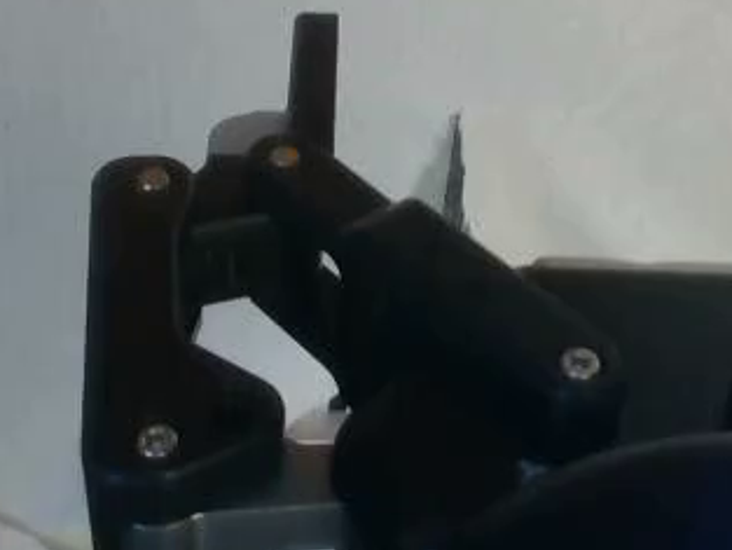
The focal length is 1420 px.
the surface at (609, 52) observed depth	21.3 inches
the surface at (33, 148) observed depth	21.9 inches
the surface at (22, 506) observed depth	26.8 inches
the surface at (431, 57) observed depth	21.1 inches
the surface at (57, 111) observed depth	21.4 inches
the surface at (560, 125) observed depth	22.1 inches
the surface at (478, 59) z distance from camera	21.2 inches
